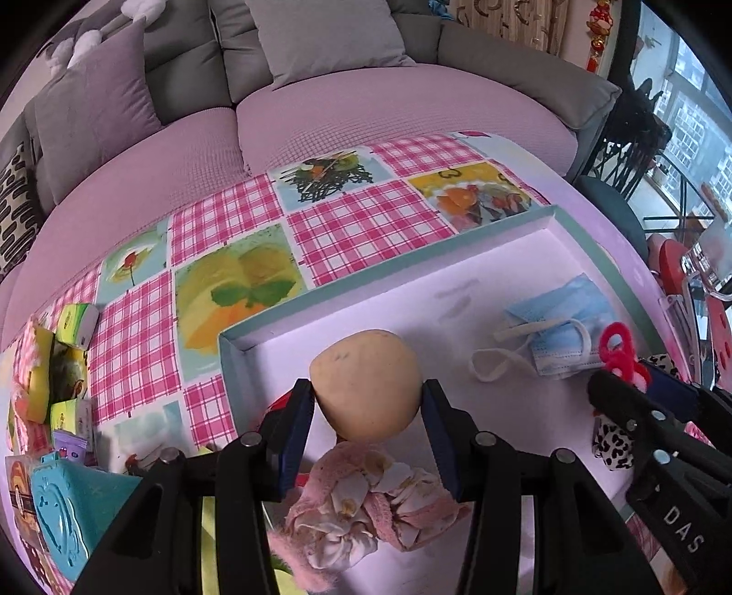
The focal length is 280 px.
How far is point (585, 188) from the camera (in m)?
0.609
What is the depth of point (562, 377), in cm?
14.7
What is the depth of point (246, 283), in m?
0.208
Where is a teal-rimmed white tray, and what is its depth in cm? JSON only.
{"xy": [366, 286], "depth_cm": 18.0}
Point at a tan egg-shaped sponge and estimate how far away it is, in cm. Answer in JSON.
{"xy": [366, 385], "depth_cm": 10.7}
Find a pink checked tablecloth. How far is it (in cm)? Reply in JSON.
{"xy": [366, 224], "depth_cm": 23.1}
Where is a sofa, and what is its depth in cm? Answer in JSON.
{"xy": [320, 115], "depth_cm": 38.5}
